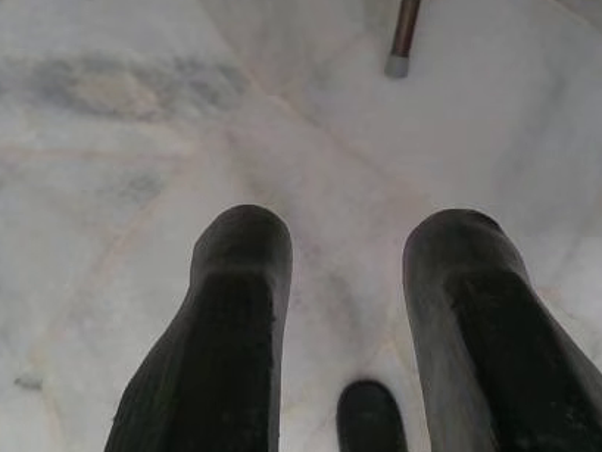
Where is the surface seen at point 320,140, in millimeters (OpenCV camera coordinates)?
(20, -94, 664)

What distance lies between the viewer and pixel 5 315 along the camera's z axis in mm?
664

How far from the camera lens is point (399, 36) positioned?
0.627m

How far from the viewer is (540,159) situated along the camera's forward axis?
0.649 m

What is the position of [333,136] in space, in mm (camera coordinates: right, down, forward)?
(35, -99, 663)

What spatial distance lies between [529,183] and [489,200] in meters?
0.048

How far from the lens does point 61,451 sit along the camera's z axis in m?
0.643

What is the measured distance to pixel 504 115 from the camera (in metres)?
0.657

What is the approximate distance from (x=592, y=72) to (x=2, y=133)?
2.210 ft

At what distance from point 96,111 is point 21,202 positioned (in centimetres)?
13.3

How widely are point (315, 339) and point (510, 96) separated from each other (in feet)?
1.120

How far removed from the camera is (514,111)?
657mm

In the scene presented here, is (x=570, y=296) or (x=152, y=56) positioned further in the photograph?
(x=152, y=56)

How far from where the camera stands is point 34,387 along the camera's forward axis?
2.141 ft

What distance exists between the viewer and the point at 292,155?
0.664 m

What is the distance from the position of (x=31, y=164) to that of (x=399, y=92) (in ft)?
1.394

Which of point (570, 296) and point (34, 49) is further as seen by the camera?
point (34, 49)

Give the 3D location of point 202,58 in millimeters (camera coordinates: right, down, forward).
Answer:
(-114, -192, 685)

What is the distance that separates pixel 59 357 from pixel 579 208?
584 millimetres

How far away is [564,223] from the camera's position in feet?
2.102
